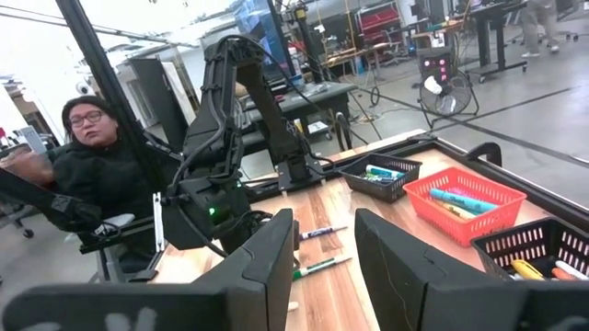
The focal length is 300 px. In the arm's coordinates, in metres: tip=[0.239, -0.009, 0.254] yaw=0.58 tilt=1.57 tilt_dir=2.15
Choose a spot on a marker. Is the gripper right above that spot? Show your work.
Marker: at (324, 265)
Spot straight below the gripper: below the image
Gap right in the image ≈ -0.027 m
Gap up in the image ≈ 0.307 m
Image right, in the arm's axes = (cos(yaw), sin(yaw)) = (cos(0.58), sin(0.58)) = (0.836, 0.548)
Image up, in the arm's axes = (-sin(yaw), cos(yaw)) = (-0.548, 0.836)
Move = gap right · image right + gap up · image up = -0.027 · (0.836, 0.548) + 0.307 · (-0.548, 0.836) = (-0.191, 0.242) m
Goal = tip + move = (0.239, -0.009) + (-0.191, 0.242) = (0.048, 0.233) m
Length of the move = √((-0.191)² + 0.242²) = 0.308 m
Lined up (within 0.02 m)? 0.308 ≥ 0.02, so no
